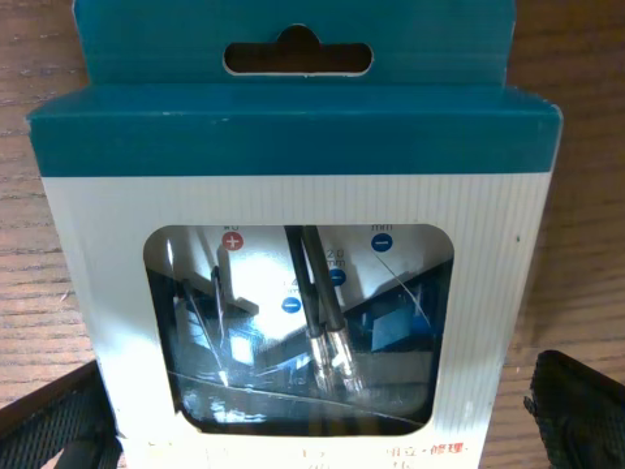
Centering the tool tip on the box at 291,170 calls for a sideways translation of 0.5 cm to the left.
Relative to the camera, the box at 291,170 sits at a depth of 6.1 cm.
